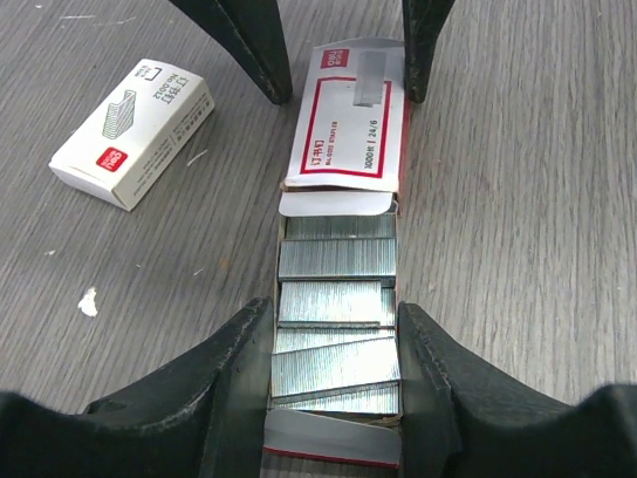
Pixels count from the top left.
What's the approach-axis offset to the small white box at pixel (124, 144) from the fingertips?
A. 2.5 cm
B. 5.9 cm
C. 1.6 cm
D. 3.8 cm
B
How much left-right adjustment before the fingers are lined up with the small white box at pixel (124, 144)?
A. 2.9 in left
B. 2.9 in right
A
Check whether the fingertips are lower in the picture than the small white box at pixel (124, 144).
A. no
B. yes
B
